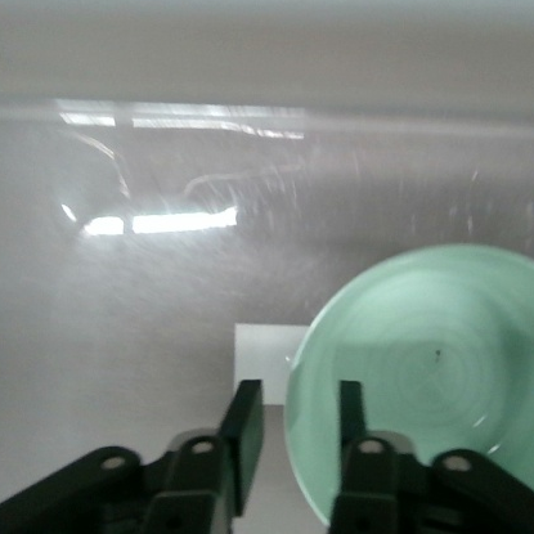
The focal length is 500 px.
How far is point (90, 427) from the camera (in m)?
0.217
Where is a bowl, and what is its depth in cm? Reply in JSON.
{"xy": [480, 377], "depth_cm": 21.5}
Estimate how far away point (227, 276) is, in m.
0.214
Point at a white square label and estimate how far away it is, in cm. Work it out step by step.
Location: (261, 358)
Endpoints: (268, 404), (271, 325)
Size in pixels = sqrt((271 - 268)**2 + (404 - 325)**2) = 79 px
Actual size ~ 3.5 cm
Depth = focal length * actual size / size in pixels = 500 * 3.5 / 79 = 22.2 cm
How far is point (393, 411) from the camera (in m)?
0.216
